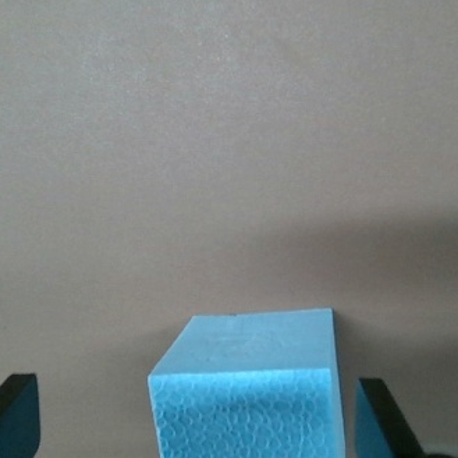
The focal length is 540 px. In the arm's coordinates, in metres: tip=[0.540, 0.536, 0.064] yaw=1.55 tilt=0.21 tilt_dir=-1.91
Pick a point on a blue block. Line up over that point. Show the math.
Blue block: at (248, 421)
Going straight down, the gripper lands at: (201, 388)
Offset right in the image ≈ 0.014 m
Offset up in the image ≈ -0.008 m
Image right, in the arm's axes = (cos(yaw), sin(yaw)) = (cos(1.55), sin(1.55)) = (0.021, 1.000)
Image up, in the arm's axes = (-sin(yaw), cos(yaw)) = (-1.000, 0.021)
Move = offset right × image right + offset up × image up = 0.014 × (0.021, 1.000) + (-0.008) × (-1.000, 0.021) = (0.008, 0.014) m
New position = tip + move = (0.540, 0.536) + (0.008, 0.014) = (0.548, 0.550) m
Length of the move = √(0.008² + 0.014²) = 0.016 m
Lined up to begin with (within 0.02 m)? 0.016 < 0.02, so yes
